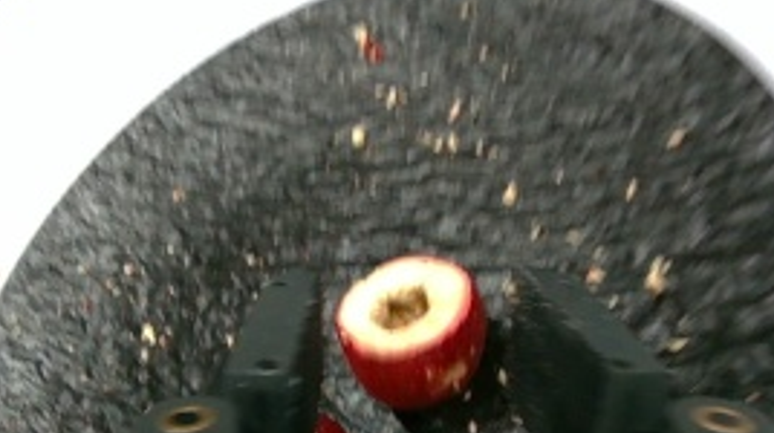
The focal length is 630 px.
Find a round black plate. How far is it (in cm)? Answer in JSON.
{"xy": [584, 148], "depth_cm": 13.4}
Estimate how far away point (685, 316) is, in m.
0.104
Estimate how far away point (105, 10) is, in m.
0.342
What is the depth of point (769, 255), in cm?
9.9
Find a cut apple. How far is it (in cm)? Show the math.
Location: (408, 313)
Opposite edges: (388, 265), (441, 399)
Span in pixels = √((441 − 388)² + (399 − 265)²) = 144 px
True span ≈ 2.8 cm
Distance = focal length × true span ÷ span in pixels = 630 × 2.8 ÷ 144 = 12.2 cm
